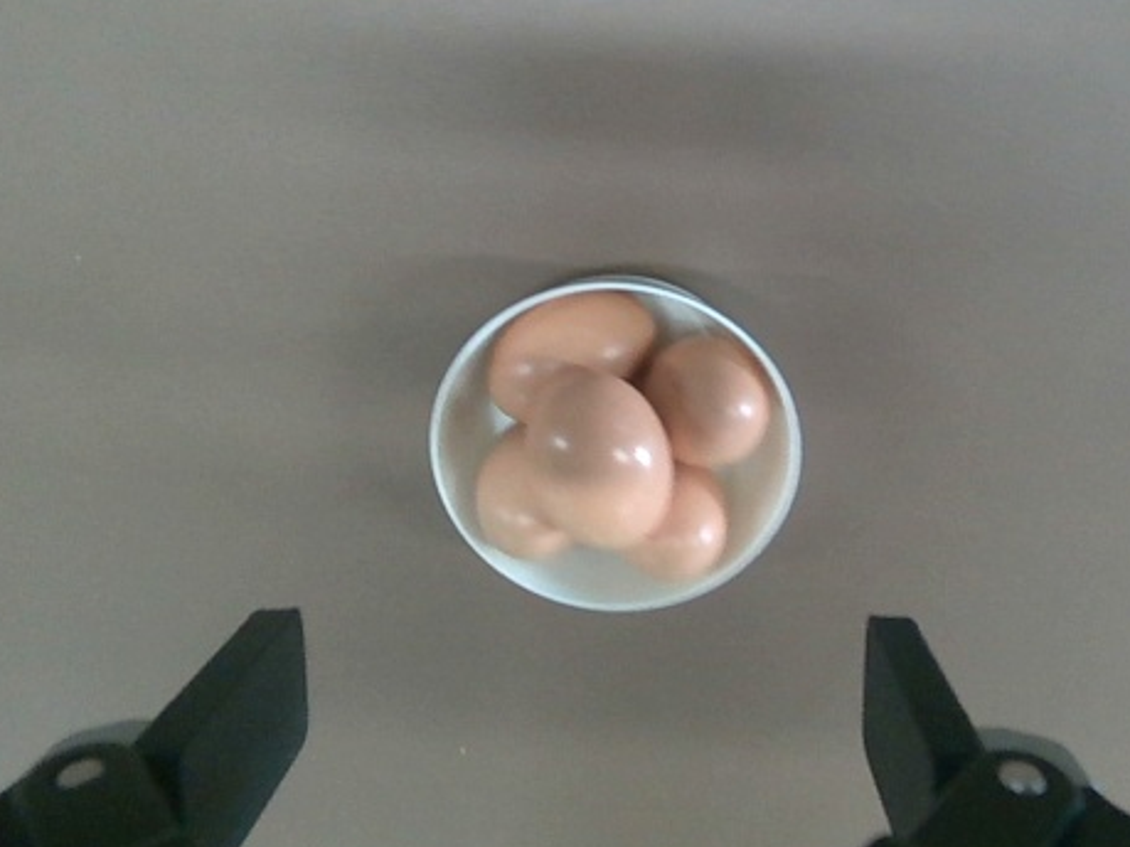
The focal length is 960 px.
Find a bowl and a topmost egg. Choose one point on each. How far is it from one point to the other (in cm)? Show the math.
Bowl: pixel (584, 577), depth ≈ 33.5 cm
Topmost egg: pixel (599, 331), depth ≈ 30.9 cm
Offset in the image plane ≈ 8.8 cm
Depth offset = 33.5 - 30.9 = 2.6 cm
Straight-line distance = sqrt(offset in the image plane^2 + depth offset^2) = sqrt(8.8^2 + 2.6^2) = 9.2 cm
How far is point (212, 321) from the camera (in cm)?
34.6
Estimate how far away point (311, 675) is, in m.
0.396
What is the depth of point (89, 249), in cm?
33.8
